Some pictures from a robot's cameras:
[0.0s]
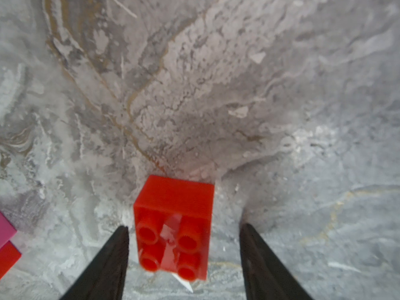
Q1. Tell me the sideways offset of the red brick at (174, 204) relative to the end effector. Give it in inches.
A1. Left by 0.2 in

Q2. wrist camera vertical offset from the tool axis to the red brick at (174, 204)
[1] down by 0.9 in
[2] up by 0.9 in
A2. [2] up by 0.9 in

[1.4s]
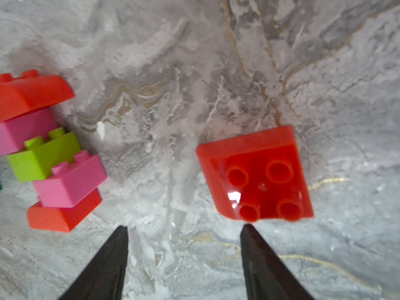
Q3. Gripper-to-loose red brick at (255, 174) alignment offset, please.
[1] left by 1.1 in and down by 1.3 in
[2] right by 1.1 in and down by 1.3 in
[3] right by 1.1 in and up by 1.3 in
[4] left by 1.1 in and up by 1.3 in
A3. [3] right by 1.1 in and up by 1.3 in

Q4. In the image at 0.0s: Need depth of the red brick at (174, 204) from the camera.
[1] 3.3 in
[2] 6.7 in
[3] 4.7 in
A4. [1] 3.3 in

